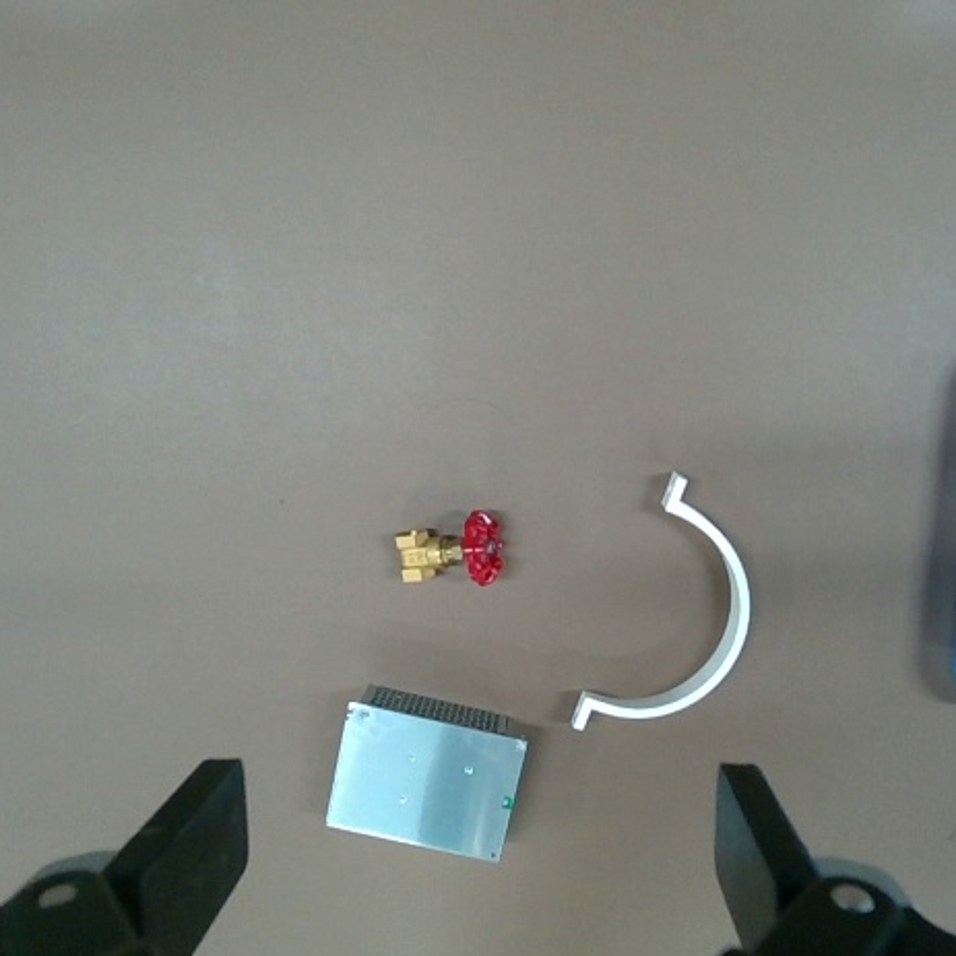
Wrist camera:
**Question:** If the white curved clamp seen at column 705, row 680 had been mistakenly moved to exactly where the red-handled brass valve seen at column 426, row 552 is, which way would it need to go back in the image, left or right?
A. left
B. right
**Answer:** B

**Question:** If the white curved clamp seen at column 705, row 680 and the red-handled brass valve seen at column 426, row 552 are sorted by x with reverse=False, which ends up last, the white curved clamp seen at column 705, row 680 or the red-handled brass valve seen at column 426, row 552?
A. the red-handled brass valve
B. the white curved clamp
**Answer:** B

